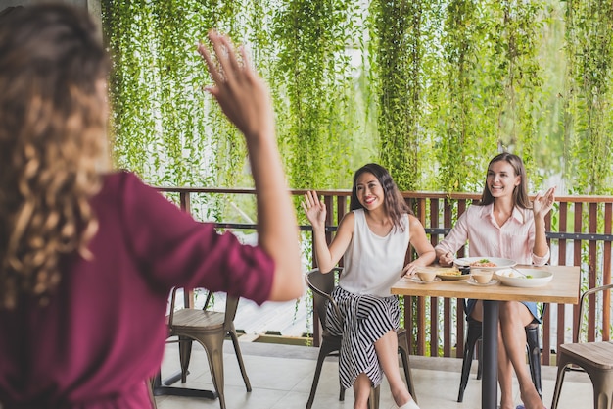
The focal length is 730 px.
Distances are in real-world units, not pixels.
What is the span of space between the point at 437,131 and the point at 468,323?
1.62 m

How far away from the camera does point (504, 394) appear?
3709 mm

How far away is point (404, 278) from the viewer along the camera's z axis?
346cm

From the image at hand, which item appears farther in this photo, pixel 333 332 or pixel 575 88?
pixel 575 88

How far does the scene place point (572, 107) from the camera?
488 centimetres

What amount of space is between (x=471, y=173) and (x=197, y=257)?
4354mm

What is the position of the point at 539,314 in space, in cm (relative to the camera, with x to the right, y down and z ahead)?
(128, 60, 400)

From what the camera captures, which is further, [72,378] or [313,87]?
[313,87]

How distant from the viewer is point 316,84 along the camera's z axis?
5.52 metres

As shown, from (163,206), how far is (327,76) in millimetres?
4741

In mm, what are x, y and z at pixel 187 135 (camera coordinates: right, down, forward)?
(-976, -562, 5988)

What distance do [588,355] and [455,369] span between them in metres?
1.49

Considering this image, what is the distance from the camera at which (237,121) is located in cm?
97

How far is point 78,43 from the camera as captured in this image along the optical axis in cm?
84

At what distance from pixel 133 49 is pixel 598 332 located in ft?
13.8

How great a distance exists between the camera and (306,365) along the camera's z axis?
473cm

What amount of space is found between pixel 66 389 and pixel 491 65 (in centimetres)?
455

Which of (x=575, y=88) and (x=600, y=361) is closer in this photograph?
(x=600, y=361)

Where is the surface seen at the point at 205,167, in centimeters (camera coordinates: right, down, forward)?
(-85, -31, 612)

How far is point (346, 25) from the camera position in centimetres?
548

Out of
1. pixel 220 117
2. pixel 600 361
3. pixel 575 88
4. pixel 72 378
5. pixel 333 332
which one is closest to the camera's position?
pixel 72 378

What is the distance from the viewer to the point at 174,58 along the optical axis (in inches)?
235

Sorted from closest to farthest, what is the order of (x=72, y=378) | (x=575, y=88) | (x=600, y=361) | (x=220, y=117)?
(x=72, y=378)
(x=600, y=361)
(x=575, y=88)
(x=220, y=117)
